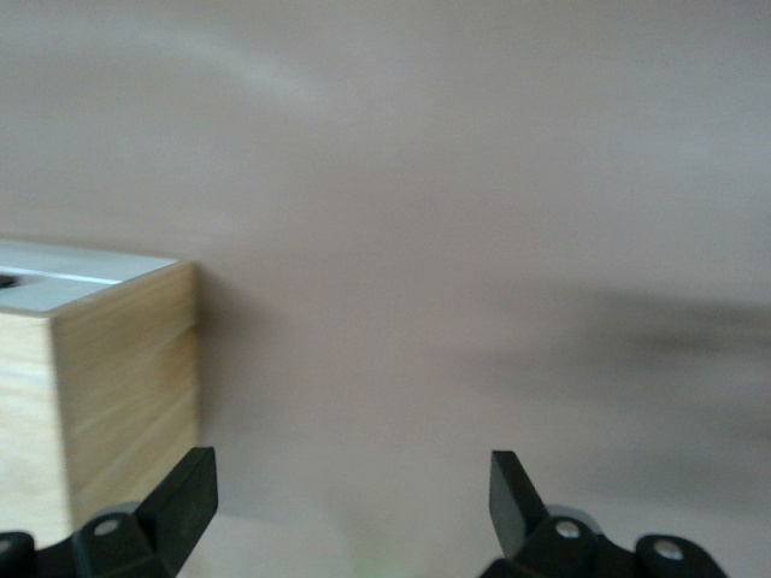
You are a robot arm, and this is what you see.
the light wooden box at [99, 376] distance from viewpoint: 38.1 centimetres
